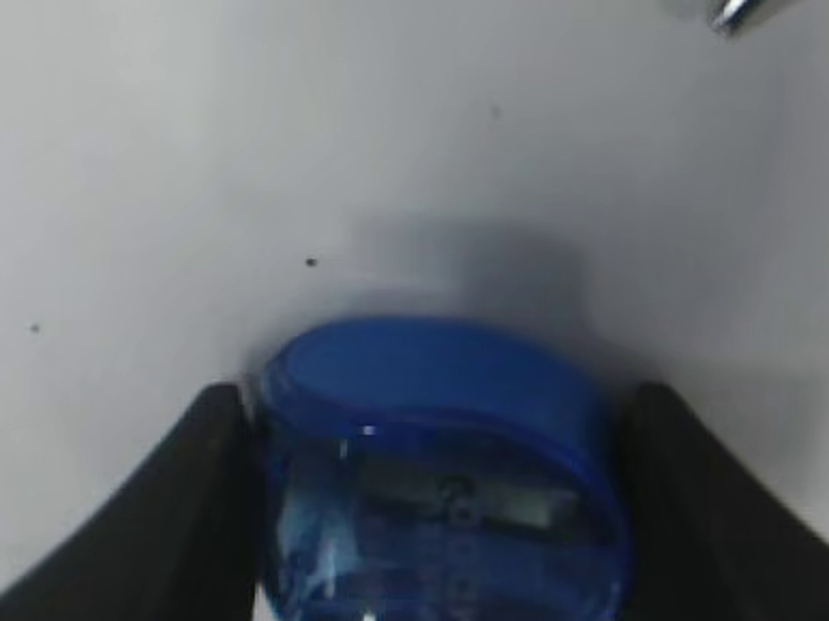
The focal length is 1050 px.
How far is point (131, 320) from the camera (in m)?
0.118
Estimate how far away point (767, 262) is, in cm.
11.0
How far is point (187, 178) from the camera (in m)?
0.110
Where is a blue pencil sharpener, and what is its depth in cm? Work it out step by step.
Location: (450, 538)
Endpoints: (269, 506), (618, 493)
Apparent size = √((618 - 269)² + (506 - 493)²) = 349 px
Actual size ≈ 3.5 cm
Depth = focal length × actual size / apparent size = 1050 × 3.5 / 349 = 10.5 cm
